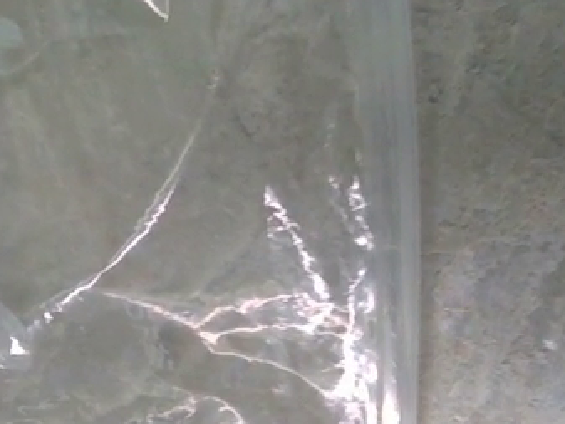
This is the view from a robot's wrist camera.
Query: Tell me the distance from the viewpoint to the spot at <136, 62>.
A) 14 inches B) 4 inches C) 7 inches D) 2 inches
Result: C
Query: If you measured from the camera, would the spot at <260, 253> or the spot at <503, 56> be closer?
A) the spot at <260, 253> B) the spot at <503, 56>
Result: B
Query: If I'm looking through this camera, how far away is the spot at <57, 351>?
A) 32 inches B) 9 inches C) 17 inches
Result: B
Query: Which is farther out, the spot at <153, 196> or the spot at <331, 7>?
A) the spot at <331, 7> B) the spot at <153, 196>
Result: B
